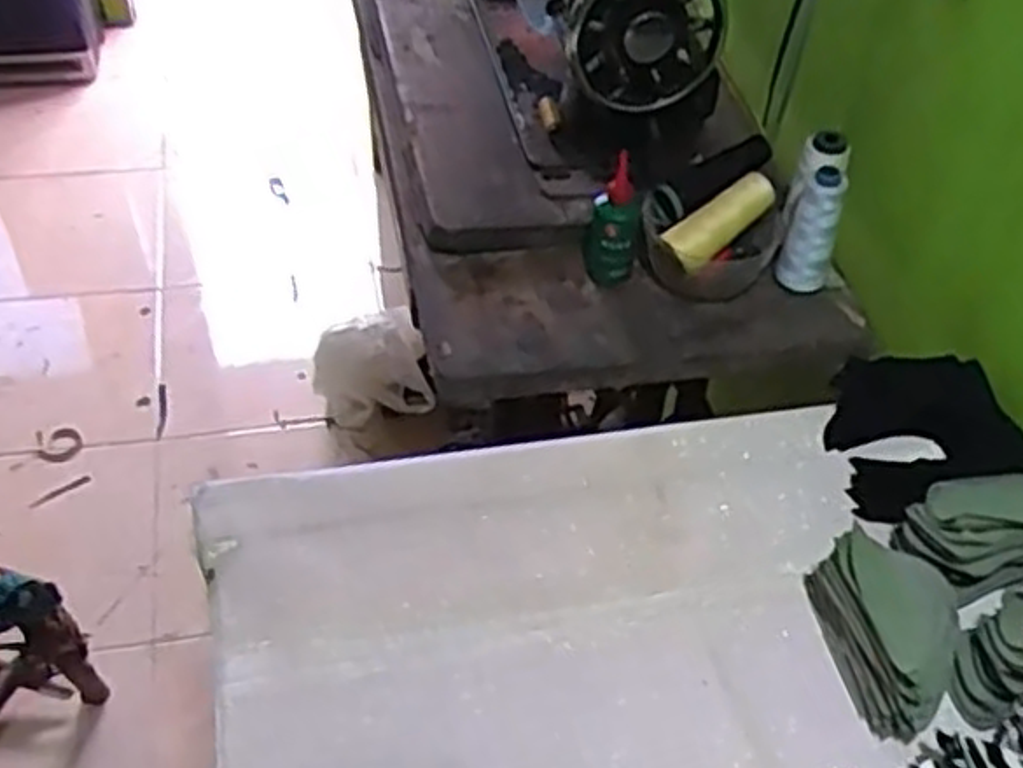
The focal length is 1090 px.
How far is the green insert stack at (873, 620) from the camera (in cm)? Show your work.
Opposite edges: (841, 534), (929, 726)
Physical span: about 13.5 cm
Span in pixels = sqrt((929 - 841)^2 + (726 - 534)^2) = 211 px
Depth = focal length * physical span / span in pixels = 1090 * 13.5 / 211 = 69.7 cm
